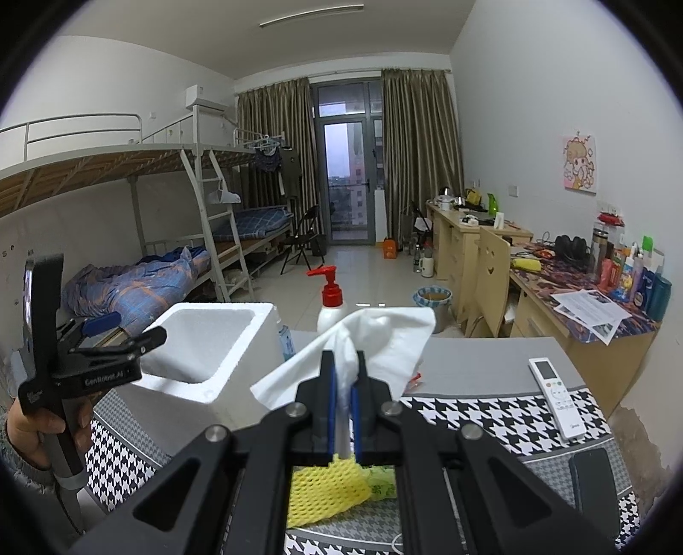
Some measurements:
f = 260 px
<question>I'm trying to tell which is farther from the camera, the surface at (310, 384) or the surface at (330, 284).</question>
<answer>The surface at (330, 284).</answer>
<question>how much farther is the surface at (417, 284) compared to the surface at (539, 223)</question>
<answer>~4.0 ft.</answer>
<question>ok so the surface at (342, 192) and the surface at (152, 246), which one is further away from the camera in this shot</question>
<answer>The surface at (342, 192).</answer>
<question>depth from camera for the surface at (342, 71)</question>
<answer>~9.4 ft.</answer>
